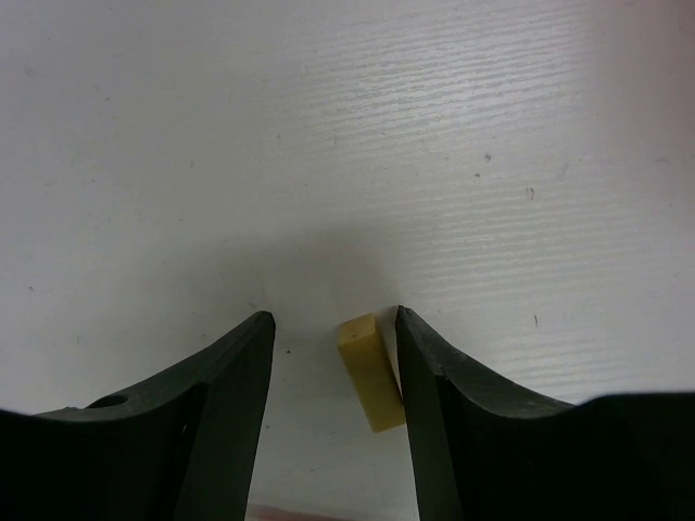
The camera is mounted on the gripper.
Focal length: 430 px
Q: What distance is the surface at [501, 180] from the camera at in cm? Tell me briefly.
A: The surface at [501, 180] sits about 14.1 centimetres away.
Q: What distance separates the surface at [433, 502] from the camera in cm? Tell me briefly.
A: 8.4 centimetres or so.
Q: What's the camera's distance to the surface at [223, 80] in cm? Tell me briefly.
A: 13.8 centimetres from the camera.
Q: How far is the surface at [501, 180] away from the surface at [47, 237] in cm? Tell me briefly.
A: About 15.6 centimetres.
Q: Is the surface at [501, 354] at less than 27 centimetres from the camera? (yes/no)
A: Yes
Q: Give an estimate of the distance between the surface at [530, 305] and the surface at [501, 354]. (in cm) Tell me briefly.
A: ~2.0 centimetres
